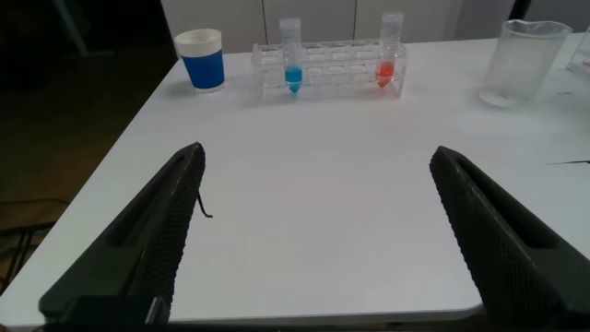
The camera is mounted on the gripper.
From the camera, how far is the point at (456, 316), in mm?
Around 238 millimeters
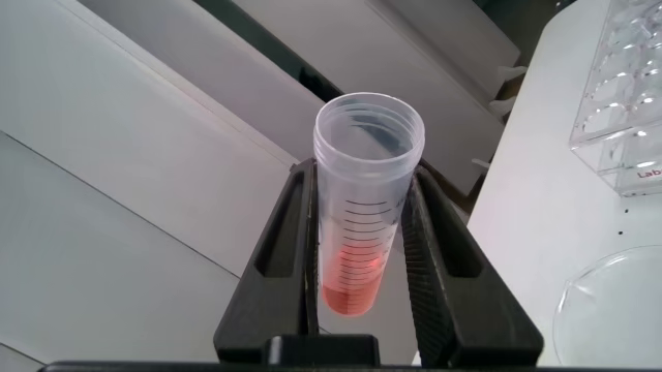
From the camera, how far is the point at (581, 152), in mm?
Around 281 millimeters
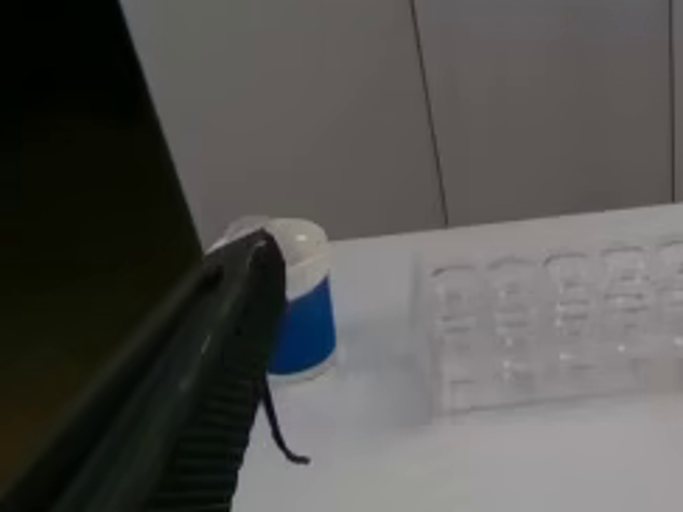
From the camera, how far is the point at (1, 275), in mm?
Around 2617 millimeters
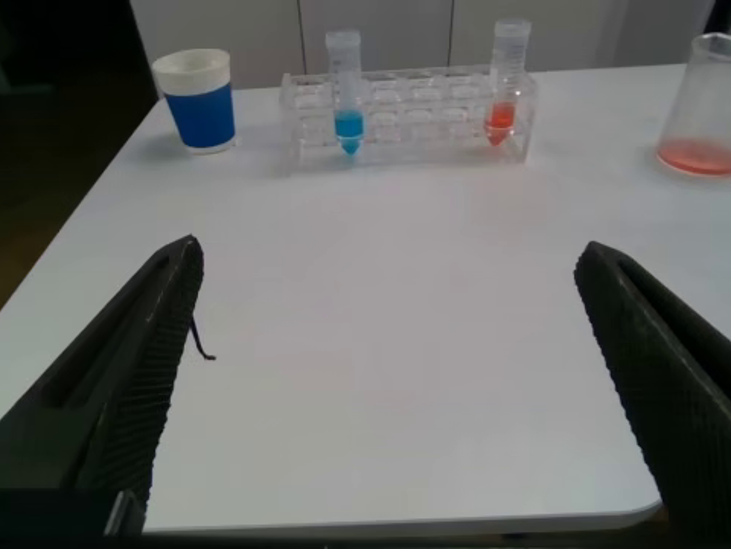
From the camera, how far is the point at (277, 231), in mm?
Around 419 millimeters
